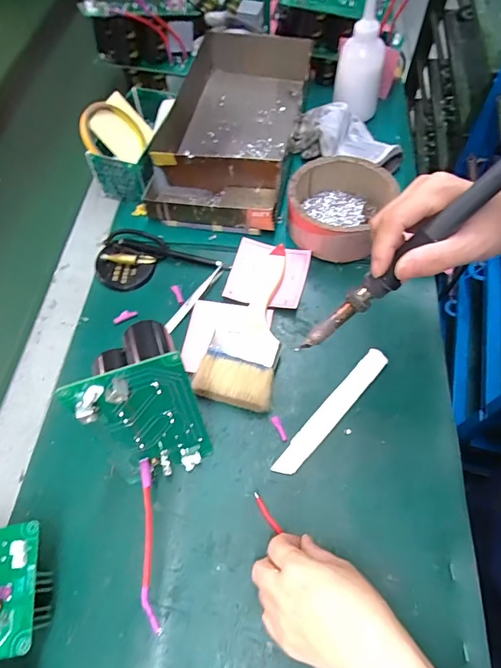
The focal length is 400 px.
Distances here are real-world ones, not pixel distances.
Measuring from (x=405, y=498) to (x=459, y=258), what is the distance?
0.713 ft

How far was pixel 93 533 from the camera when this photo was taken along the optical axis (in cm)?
34.7

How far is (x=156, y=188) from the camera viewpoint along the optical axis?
1.682 ft

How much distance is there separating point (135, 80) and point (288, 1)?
0.806 feet

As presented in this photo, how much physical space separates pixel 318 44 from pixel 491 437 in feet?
2.089

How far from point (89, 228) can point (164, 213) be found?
9.8cm

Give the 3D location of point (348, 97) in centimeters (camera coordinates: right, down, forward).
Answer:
(14.1, -34.1, 58.3)

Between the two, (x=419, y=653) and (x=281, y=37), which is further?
(x=281, y=37)

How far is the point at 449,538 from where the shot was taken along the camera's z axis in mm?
334

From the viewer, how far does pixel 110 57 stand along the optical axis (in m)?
0.590

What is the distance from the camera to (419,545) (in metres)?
0.335

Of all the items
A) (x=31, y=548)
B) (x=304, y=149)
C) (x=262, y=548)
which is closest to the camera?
(x=31, y=548)

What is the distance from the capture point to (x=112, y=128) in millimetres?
504

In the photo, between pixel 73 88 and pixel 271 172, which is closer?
pixel 271 172

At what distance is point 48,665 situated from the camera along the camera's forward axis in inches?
12.10

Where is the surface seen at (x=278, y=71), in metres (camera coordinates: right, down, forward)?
(0.043, -0.402, 0.620)

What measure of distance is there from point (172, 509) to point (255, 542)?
77 mm

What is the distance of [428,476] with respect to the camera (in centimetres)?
35.7

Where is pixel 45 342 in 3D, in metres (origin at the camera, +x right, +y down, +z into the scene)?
(-0.221, 0.009, 0.436)

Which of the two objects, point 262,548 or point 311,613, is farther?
point 262,548

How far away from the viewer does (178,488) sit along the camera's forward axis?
36.4 cm

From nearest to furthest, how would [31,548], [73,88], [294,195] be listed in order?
[31,548]
[294,195]
[73,88]

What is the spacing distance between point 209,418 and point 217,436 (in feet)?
0.070
